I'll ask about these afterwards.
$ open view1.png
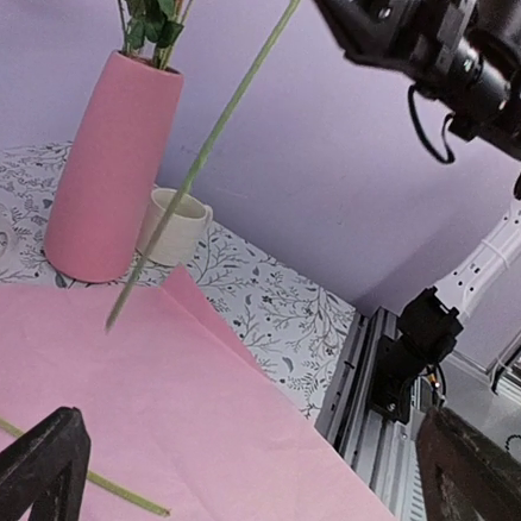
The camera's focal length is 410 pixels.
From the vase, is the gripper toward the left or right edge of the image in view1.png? Right.
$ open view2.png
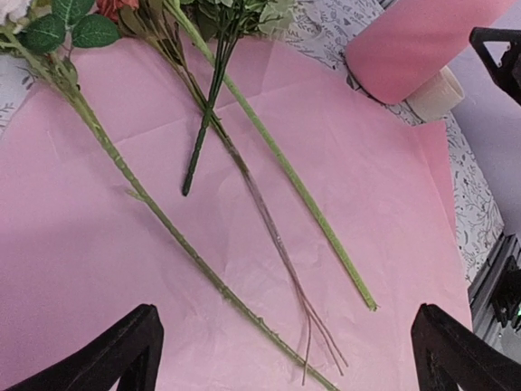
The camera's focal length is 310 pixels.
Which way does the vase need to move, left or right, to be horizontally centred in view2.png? Left.
